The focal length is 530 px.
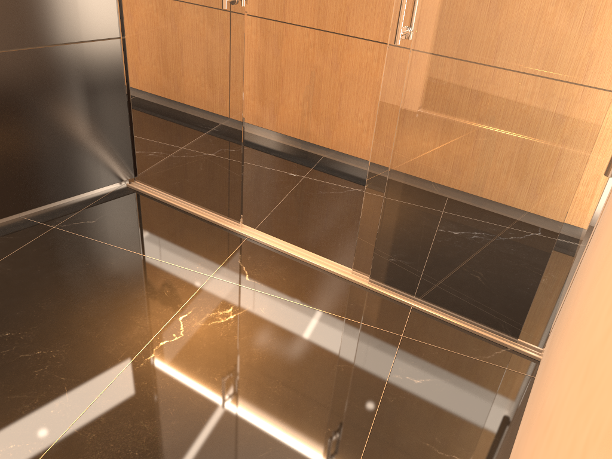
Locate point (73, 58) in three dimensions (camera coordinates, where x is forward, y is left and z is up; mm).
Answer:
(2845, 1249, 919)

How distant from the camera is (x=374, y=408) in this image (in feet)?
6.82

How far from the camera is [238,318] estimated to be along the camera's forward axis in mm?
2458

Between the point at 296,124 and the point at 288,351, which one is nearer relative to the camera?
the point at 288,351

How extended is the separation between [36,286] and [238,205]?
112 centimetres

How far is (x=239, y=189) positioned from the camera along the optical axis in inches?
118

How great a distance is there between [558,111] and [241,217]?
5.80ft

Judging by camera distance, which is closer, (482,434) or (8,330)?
(482,434)

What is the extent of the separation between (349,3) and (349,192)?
124 cm

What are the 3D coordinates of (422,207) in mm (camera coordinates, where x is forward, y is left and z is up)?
(2390, -524, 101)

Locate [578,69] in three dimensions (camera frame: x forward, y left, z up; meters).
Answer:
(1.84, -0.95, 0.56)

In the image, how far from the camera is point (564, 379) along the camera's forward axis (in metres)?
1.17

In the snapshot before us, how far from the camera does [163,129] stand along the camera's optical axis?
10.2 ft

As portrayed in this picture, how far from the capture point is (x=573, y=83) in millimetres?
1871

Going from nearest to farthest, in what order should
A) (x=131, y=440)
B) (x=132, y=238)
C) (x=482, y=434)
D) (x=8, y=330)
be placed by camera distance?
(x=131, y=440)
(x=482, y=434)
(x=8, y=330)
(x=132, y=238)

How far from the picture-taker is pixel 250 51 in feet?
13.2

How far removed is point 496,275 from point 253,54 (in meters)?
2.59

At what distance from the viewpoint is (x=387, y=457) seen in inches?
74.7

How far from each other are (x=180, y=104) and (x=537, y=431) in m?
2.41

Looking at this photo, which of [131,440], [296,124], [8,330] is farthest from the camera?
[296,124]

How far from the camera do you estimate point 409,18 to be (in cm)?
211

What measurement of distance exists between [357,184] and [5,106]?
2201 mm

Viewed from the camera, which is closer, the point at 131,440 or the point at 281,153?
the point at 131,440
